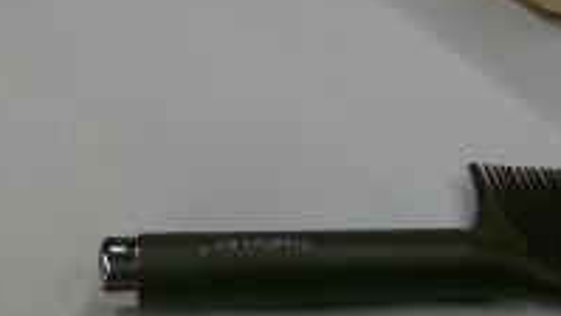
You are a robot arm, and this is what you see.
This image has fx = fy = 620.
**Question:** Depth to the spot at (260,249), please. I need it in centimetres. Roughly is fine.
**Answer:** Approx. 16 cm

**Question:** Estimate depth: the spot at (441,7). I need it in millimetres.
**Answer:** Approx. 265 mm

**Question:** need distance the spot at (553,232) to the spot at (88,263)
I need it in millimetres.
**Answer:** Approx. 133 mm

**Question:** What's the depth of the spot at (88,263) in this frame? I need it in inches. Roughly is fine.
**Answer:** Approx. 7 in

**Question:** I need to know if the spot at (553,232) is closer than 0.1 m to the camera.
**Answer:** No

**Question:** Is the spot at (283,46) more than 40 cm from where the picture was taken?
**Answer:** No

